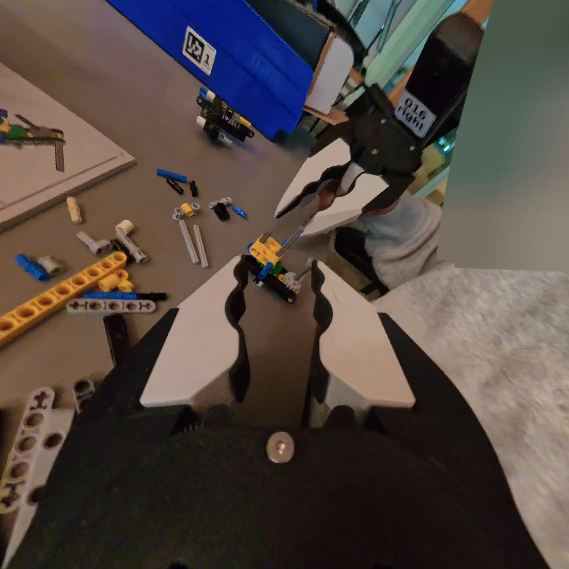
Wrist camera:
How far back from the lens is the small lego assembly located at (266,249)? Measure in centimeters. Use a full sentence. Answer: The small lego assembly located at (266,249) appears at a camera distance of 18.6cm.
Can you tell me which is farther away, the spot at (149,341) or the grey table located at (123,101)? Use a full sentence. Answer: Between the spot at (149,341) and the grey table located at (123,101), the object deeper in the scene is the grey table located at (123,101).
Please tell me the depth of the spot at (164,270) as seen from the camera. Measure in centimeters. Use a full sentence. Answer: Relative to the camera, the spot at (164,270) sits at a depth of 16.3cm.
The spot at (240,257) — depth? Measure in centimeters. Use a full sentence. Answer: The distance from the camera to the spot at (240,257) is 12.9cm.
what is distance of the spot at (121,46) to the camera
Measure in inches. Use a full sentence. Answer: The distance from the camera to the spot at (121,46) is 10.6in.
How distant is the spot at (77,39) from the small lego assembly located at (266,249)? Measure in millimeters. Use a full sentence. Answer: The real-world distance between the small lego assembly located at (266,249) and the spot at (77,39) is approximately 284mm.
